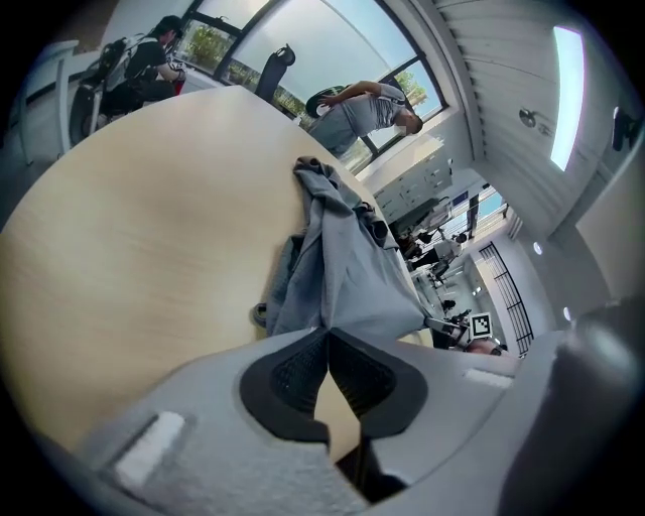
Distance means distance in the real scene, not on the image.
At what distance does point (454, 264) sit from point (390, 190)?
6.48 meters

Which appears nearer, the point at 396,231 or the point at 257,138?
the point at 257,138

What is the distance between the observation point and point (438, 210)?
263.3cm

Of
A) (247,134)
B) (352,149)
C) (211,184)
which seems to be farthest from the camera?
(352,149)

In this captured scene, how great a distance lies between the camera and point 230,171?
0.17m

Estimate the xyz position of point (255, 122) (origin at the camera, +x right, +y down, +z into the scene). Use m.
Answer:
(-0.172, -0.330, 0.290)

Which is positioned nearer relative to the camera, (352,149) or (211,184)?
(211,184)

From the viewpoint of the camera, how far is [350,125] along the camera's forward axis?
107.9 cm

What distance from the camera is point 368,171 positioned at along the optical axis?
2269mm

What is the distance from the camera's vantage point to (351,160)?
7.958ft

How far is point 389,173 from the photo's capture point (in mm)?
1937

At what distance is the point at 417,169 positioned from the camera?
1734 mm

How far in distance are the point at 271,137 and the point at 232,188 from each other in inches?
9.84

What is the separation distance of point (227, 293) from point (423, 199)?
113.94 inches

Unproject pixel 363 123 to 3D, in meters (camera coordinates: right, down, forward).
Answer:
(0.336, -1.124, 1.047)

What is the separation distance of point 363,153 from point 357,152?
0.11 metres

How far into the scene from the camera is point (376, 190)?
6.657 feet

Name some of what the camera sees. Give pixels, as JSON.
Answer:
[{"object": "fabric", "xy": [349, 272]}]
